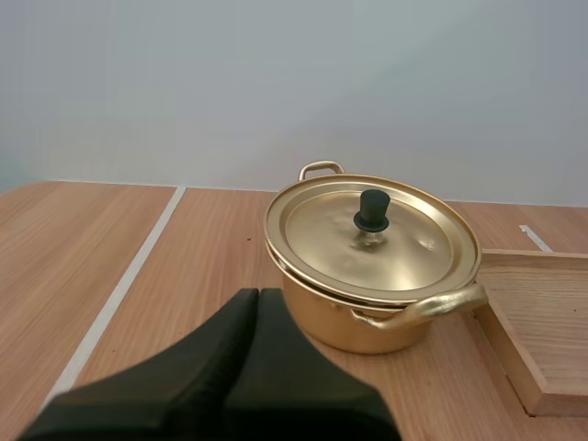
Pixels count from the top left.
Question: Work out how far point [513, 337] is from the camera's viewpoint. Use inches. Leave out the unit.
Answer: 10.4

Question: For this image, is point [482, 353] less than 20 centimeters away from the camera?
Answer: No.

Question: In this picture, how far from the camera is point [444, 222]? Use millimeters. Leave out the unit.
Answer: 308

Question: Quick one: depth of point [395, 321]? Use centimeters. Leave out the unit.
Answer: 21.8

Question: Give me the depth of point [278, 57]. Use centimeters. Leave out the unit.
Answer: 40.5

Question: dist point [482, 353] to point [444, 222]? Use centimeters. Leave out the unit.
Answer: 10.9

